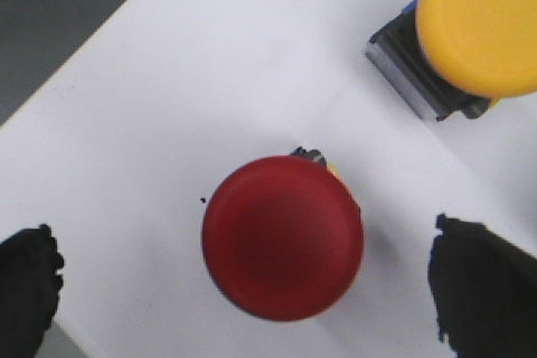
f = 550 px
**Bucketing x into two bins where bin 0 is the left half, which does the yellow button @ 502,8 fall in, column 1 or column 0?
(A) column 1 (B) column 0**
(A)

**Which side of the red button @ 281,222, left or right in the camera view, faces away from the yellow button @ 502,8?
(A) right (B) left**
(B)

